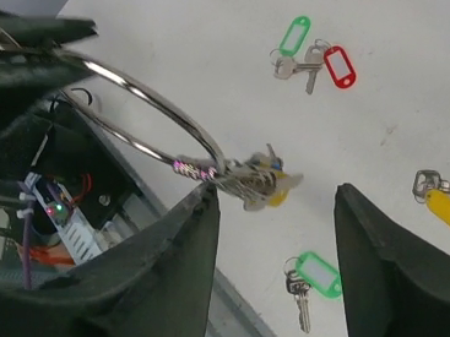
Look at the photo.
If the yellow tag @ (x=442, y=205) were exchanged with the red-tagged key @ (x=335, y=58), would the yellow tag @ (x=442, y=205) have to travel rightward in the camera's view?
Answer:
No.
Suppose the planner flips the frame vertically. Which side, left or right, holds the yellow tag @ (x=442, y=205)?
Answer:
Right.
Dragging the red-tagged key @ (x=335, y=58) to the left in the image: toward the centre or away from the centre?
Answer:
Toward the centre.
